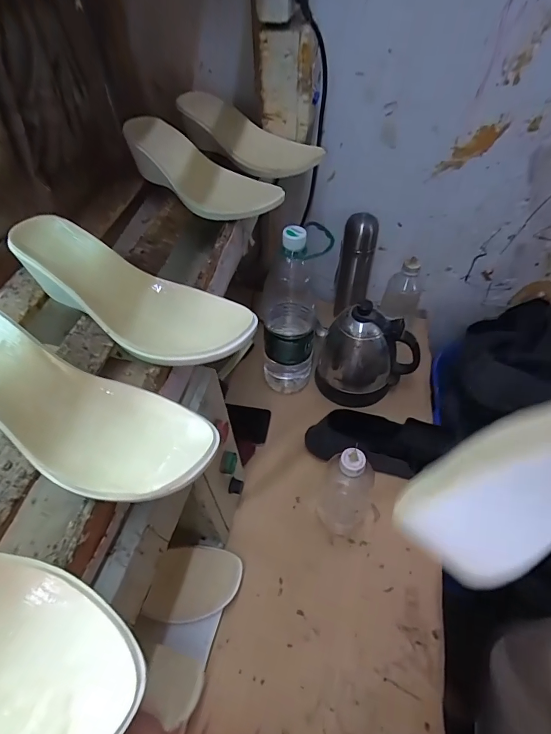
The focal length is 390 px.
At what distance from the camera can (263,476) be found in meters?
0.645

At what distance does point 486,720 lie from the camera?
22.68 inches

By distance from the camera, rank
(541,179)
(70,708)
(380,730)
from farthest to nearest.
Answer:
(541,179) > (380,730) > (70,708)

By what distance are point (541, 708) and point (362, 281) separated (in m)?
0.664

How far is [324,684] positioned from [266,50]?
799 millimetres

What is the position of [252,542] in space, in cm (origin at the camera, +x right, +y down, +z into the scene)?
(-3.4, 26.0, 57.8)

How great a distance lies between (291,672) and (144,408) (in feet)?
1.351

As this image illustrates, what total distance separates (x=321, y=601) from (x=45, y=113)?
72.5 cm

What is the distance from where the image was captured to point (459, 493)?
242mm

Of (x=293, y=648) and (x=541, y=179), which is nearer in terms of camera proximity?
(x=293, y=648)

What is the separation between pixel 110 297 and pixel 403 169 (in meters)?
0.547

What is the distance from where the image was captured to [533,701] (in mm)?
489

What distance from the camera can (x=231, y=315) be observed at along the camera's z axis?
363 millimetres

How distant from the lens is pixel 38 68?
464mm

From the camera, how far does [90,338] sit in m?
0.378

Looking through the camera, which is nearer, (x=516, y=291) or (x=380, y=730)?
(x=380, y=730)

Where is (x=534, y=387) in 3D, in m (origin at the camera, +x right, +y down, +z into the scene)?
(0.384, 0.030, 0.582)

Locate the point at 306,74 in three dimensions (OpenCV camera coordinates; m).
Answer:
(0.041, -0.385, 0.515)

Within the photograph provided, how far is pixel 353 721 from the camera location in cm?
46.1

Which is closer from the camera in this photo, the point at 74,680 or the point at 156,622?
the point at 74,680

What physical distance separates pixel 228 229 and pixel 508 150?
47.3 centimetres

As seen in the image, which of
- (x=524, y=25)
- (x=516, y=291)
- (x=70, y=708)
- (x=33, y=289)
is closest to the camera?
(x=70, y=708)

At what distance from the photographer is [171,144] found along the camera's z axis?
1.722 ft
